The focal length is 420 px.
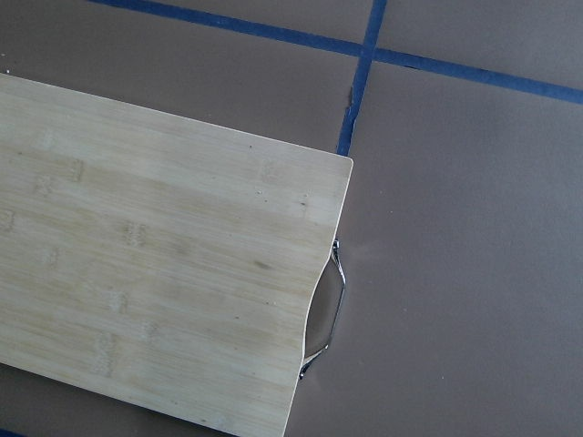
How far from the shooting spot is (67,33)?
364 mm

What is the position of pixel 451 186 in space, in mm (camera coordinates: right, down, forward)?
(128, -25, 340)

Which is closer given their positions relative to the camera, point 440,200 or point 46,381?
point 440,200

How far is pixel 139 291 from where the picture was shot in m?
0.35

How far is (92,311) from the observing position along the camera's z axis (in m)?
0.36

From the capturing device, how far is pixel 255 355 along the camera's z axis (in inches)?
13.73

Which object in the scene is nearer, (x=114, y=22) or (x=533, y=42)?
(x=533, y=42)

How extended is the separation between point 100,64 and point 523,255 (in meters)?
0.39

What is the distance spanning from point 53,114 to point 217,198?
0.16m

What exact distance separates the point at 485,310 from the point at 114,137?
0.34 m

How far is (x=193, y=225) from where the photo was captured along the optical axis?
1.144 ft

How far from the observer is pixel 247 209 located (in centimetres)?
34.5

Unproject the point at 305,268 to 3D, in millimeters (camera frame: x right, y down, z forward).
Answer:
(11, 42, 343)

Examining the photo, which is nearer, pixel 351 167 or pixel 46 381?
pixel 351 167

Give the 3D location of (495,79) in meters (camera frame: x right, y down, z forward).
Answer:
(0.161, -0.109, 0.334)

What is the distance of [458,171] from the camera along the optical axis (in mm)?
339

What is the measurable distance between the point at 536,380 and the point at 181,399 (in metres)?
0.29

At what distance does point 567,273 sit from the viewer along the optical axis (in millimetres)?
335

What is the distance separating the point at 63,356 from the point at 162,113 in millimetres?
227

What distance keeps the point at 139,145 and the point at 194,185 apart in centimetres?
5.7

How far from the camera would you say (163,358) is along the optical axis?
1.165ft
